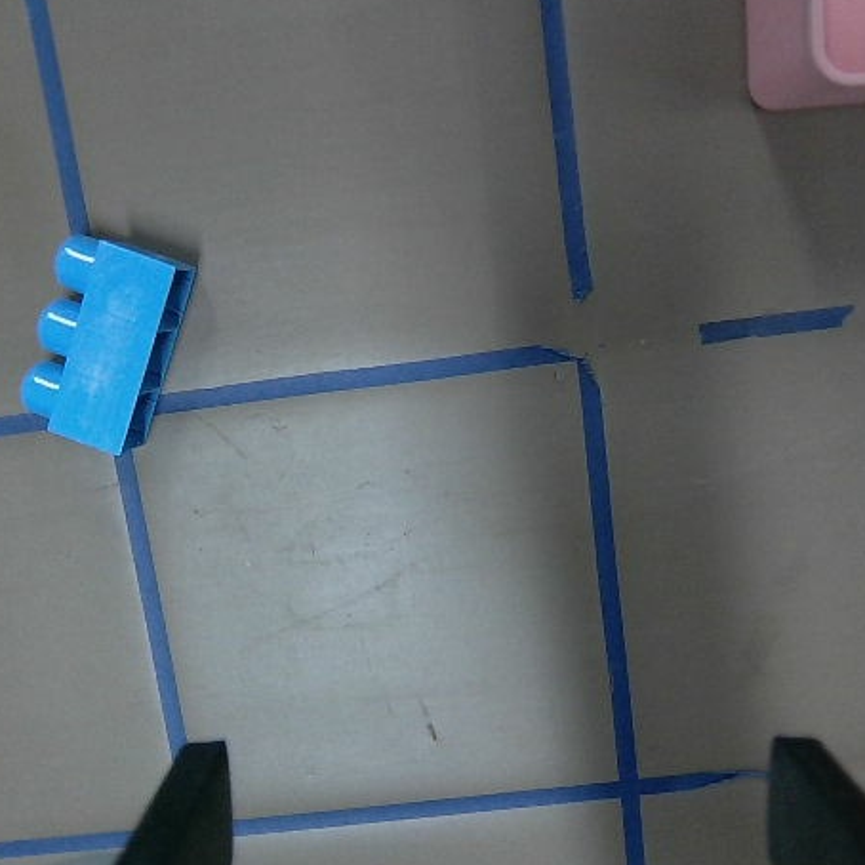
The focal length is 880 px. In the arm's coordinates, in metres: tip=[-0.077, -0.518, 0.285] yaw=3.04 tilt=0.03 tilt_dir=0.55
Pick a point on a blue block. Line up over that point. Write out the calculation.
Blue block: pixel (111, 334)
Going straight down, the gripper lands at: (479, 469)
Offset right in the picture ~ -0.169 m
Offset up in the picture ~ 0.073 m
Picture right, in the arm's axes = (cos(yaw), sin(yaw)) = (cos(3.04), sin(3.04)) = (-0.995, 0.101)
Picture up, in the arm's axes = (-sin(yaw), cos(yaw)) = (-0.101, -0.995)
Move = offset right * picture right + offset up * picture up = -0.169 * (-0.995, 0.101) + 0.073 * (-0.101, -0.995) = (0.161, -0.090) m
Target = tip + move = (-0.077, -0.518) + (0.161, -0.090) = (0.084, -0.608) m
Distance to move = sqrt(0.161**2 + (-0.090)**2) = 0.184 m
Lined up before the move (within 0.02 m)? 0.184 >= 0.02, so no
